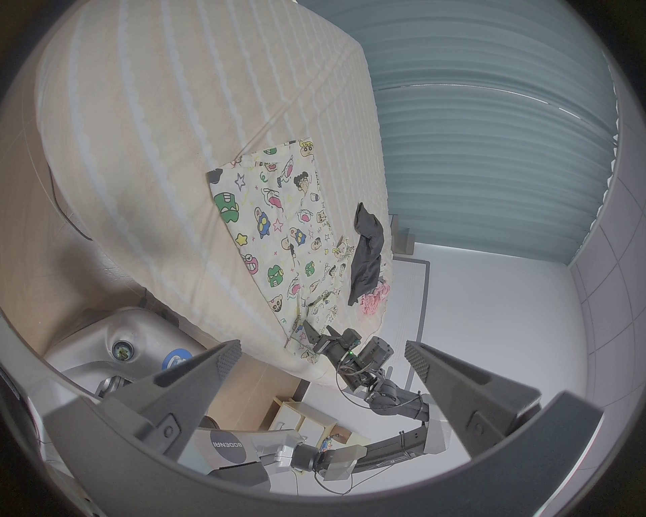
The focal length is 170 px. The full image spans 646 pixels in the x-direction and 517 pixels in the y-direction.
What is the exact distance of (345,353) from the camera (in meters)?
0.373

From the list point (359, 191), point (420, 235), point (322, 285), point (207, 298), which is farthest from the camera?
point (420, 235)

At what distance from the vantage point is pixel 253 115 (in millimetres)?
256

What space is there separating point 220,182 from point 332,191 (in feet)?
1.347

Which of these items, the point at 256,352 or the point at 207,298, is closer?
the point at 207,298

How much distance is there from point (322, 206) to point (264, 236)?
0.807 ft

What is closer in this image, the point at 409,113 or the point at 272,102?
the point at 272,102

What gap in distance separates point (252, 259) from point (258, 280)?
4.9cm

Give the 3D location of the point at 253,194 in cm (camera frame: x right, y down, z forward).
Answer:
(-12.0, -11.2, 28.2)

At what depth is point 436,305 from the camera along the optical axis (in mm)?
1436

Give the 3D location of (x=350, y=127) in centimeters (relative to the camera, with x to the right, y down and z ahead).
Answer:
(11.7, -55.2, 62.4)

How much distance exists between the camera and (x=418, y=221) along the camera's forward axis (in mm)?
1812

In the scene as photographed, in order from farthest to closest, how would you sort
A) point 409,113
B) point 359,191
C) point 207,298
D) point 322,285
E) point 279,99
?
point 409,113, point 359,191, point 322,285, point 279,99, point 207,298

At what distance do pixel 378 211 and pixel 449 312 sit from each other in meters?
1.146

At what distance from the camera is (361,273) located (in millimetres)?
828

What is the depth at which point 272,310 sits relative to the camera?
1.237 ft

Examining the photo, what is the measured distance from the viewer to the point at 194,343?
1.294ft

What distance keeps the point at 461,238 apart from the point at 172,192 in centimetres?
234.7

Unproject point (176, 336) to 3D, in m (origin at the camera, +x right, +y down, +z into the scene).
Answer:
(-0.378, 0.202, 0.346)

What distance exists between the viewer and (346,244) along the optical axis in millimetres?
647

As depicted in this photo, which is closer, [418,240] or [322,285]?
[322,285]

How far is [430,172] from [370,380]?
169.7 centimetres

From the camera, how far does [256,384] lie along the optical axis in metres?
0.932
